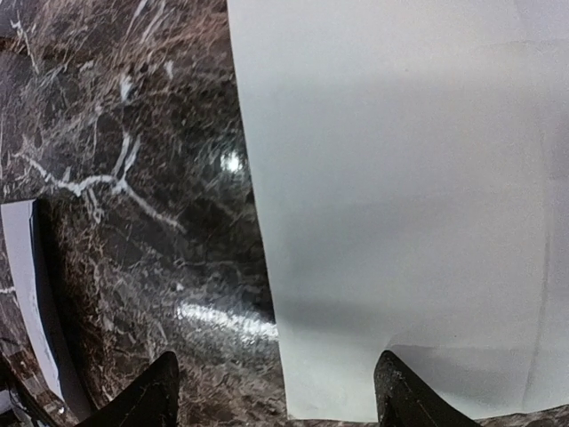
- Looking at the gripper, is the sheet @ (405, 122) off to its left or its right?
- Right
